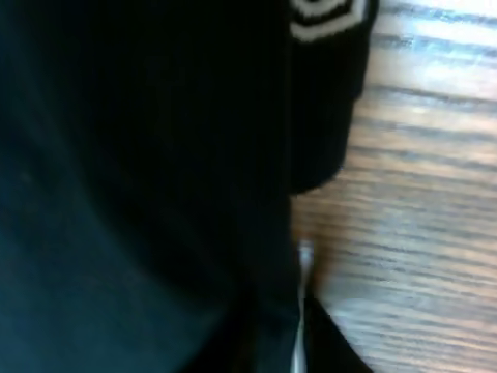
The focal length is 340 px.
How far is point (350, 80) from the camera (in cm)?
6.7
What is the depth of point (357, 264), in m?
0.09
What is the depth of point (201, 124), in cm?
7.1
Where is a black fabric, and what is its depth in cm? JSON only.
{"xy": [125, 180], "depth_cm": 8.1}
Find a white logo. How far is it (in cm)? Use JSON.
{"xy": [318, 30], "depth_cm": 6.1}
